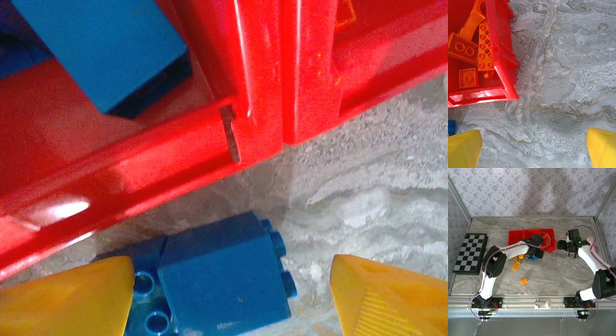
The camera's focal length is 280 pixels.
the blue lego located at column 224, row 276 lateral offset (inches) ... left: 0.1
